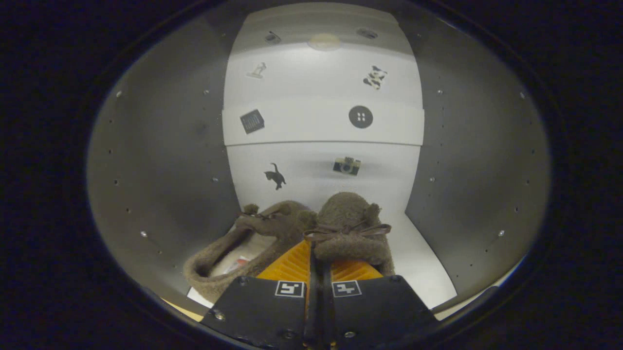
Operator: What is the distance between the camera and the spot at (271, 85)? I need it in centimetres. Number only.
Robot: 20.3
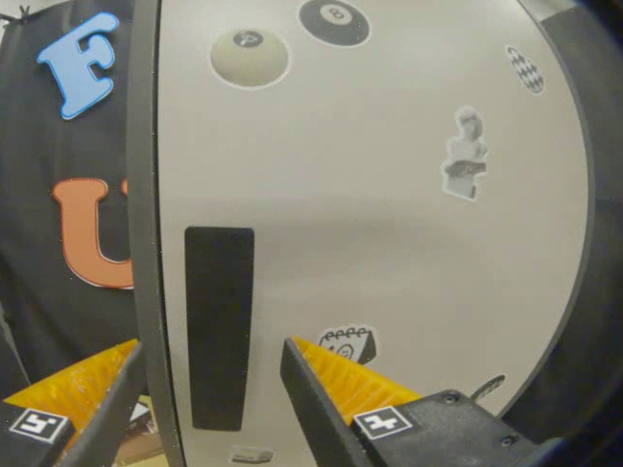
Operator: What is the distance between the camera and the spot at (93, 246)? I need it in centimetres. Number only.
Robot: 63.8
